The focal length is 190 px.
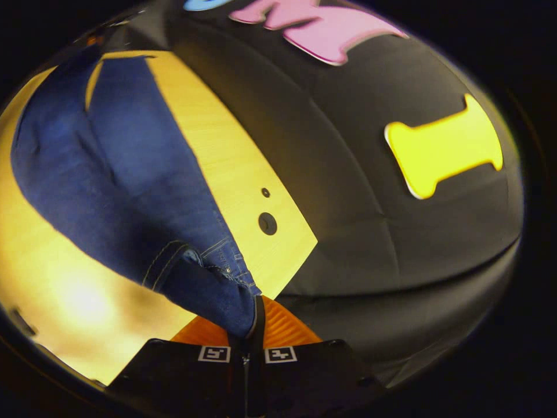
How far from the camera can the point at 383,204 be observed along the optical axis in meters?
0.343

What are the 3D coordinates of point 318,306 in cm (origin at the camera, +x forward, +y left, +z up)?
(51.7, -14.4, -35.3)

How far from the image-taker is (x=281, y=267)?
39.7 cm

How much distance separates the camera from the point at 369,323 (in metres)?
0.382

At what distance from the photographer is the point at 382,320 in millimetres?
367

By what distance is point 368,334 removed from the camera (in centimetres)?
35.7

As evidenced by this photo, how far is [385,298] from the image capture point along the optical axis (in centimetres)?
41.2

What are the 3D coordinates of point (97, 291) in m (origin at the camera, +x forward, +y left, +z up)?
(0.125, 0.224, -0.121)

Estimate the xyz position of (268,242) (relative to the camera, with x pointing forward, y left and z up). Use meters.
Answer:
(0.393, 0.019, -0.083)

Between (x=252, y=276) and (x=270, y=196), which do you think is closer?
(x=252, y=276)

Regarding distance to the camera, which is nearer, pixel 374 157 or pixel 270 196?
pixel 374 157

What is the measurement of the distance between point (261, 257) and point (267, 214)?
0.109 m

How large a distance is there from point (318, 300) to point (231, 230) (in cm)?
42.4

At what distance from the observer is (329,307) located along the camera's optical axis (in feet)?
1.629

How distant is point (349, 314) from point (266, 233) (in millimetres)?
387

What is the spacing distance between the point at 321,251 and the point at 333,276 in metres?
0.094

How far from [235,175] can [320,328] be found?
541 mm

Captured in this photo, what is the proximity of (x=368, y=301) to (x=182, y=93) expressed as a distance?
2.703ft

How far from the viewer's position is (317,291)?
0.547 metres

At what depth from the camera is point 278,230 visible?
1.400 feet
